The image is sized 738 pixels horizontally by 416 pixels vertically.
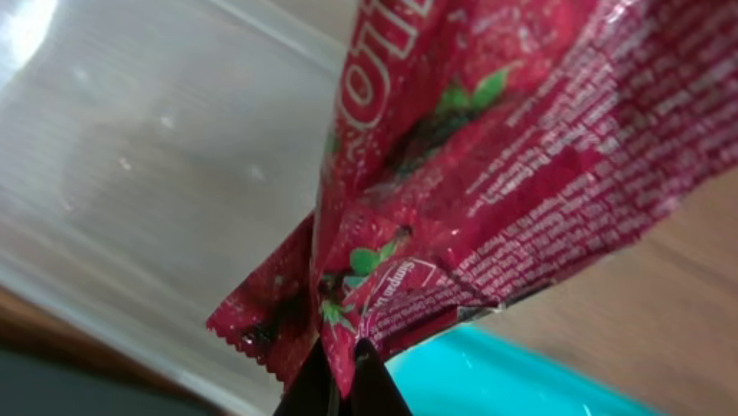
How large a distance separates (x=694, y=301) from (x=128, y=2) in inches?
16.43

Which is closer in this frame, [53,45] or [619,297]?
[53,45]

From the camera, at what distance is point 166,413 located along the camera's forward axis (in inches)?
10.12

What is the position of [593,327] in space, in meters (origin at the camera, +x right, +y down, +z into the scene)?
(0.142, 0.076, 0.304)

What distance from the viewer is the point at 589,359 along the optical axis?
0.301m

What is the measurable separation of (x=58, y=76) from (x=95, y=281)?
12.9 cm

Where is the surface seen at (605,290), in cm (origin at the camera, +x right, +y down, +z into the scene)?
(15.2, 5.3, 30.9)

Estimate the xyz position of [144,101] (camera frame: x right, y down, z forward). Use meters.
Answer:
(-0.140, -0.066, 0.279)

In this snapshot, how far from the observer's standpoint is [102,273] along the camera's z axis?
0.867 ft

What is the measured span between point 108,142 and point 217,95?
7.2 cm

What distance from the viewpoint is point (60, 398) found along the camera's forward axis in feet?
0.819

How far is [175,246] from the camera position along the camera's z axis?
0.272 meters

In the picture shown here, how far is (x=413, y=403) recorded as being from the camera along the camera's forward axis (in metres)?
0.279

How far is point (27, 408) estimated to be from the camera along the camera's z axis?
0.809 ft

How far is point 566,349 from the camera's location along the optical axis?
0.982 feet

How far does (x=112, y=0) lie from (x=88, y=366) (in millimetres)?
224

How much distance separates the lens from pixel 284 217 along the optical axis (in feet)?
0.927

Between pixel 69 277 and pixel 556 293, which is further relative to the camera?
pixel 556 293

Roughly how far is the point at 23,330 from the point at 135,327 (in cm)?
6.2

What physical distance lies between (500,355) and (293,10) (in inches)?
9.98

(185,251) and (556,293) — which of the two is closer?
(185,251)
